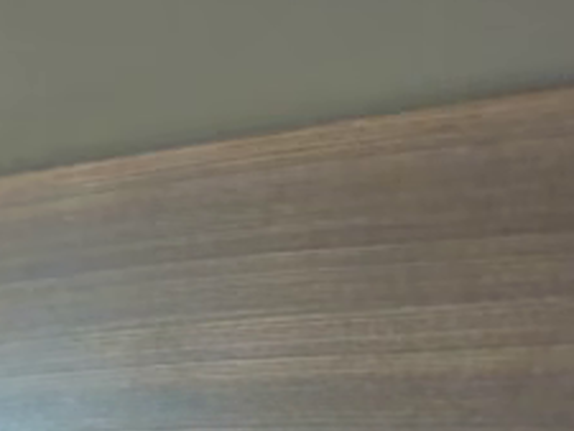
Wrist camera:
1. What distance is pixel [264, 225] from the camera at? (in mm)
516 mm.
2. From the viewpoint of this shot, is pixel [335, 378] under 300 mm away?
No.
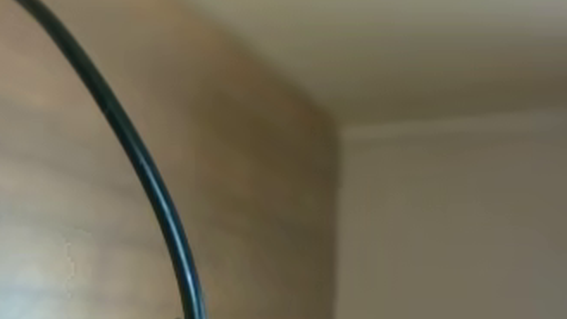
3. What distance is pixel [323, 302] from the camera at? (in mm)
924 mm.
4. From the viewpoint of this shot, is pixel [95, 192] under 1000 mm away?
Yes.
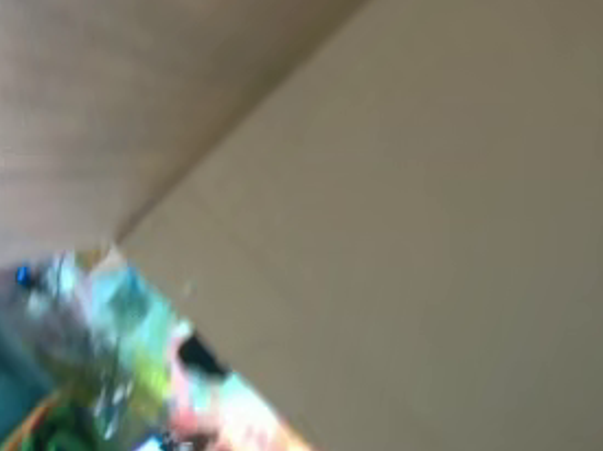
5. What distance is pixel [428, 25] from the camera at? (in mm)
852 mm.
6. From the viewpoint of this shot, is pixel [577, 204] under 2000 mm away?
Yes.
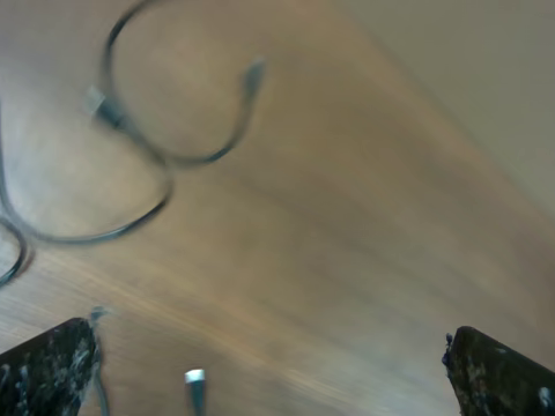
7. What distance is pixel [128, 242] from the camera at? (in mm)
269 mm.
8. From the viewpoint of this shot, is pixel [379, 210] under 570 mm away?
Yes.
